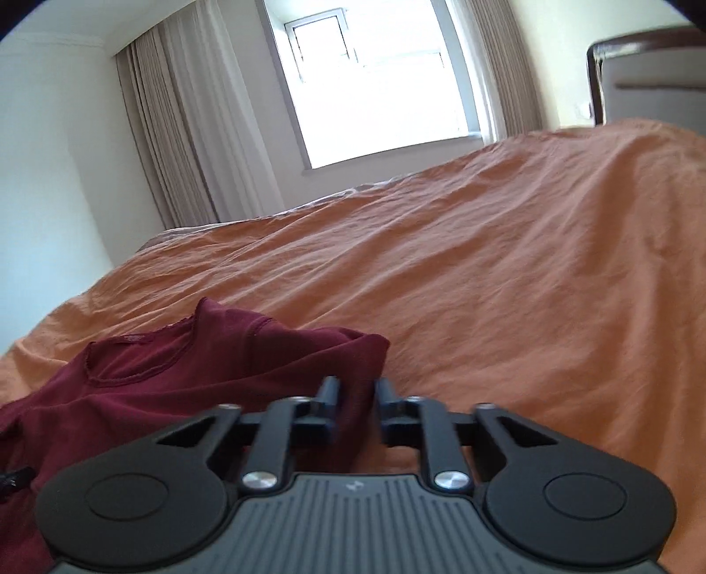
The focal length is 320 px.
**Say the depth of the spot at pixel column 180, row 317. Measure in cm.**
Looks like 33.0 centimeters.

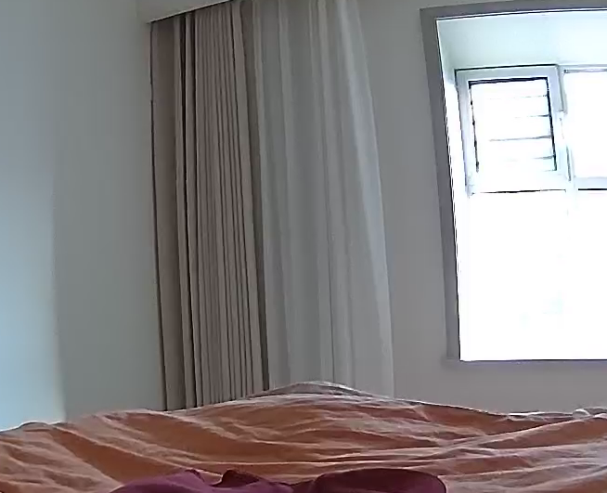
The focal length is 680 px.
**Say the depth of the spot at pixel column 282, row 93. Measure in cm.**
Looks like 330.4 centimeters.

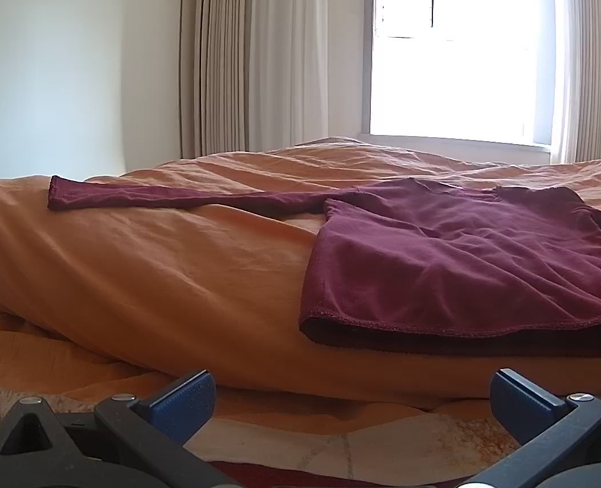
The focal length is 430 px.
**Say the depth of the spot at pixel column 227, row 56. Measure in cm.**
Looks like 295.7 centimeters.

